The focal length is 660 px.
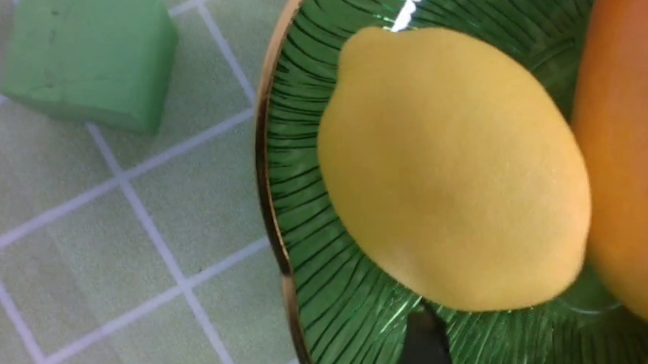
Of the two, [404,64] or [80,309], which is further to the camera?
[80,309]

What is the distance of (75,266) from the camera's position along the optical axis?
20.5 cm

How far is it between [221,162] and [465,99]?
0.09m

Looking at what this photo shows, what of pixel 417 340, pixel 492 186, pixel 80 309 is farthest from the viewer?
pixel 80 309

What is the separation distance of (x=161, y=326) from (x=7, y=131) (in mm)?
75

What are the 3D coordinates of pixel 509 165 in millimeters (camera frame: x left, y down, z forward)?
(-41, -4, 146)

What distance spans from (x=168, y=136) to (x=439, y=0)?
0.311 feet

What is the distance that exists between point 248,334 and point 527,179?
10.2 cm

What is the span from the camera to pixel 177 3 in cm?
21.5

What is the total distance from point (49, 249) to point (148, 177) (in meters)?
0.04

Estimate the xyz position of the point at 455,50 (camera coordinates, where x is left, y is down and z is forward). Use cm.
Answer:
(-3.1, -3.2, 15.8)

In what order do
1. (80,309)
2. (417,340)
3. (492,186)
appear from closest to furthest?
(417,340), (492,186), (80,309)

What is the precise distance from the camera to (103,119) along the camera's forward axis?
198 millimetres

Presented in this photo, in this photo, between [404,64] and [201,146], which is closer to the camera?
[404,64]

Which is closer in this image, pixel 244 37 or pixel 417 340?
pixel 417 340

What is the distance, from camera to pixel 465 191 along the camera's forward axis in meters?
0.14

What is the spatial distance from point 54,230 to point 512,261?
0.14 metres

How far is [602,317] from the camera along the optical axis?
208 millimetres

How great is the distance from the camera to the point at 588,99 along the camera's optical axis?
174 mm

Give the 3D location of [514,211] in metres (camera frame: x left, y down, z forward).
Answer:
(-0.042, 0.007, 0.144)

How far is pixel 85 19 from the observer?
18.5 cm

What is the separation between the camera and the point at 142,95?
186 millimetres

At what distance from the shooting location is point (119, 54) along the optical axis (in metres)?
0.18
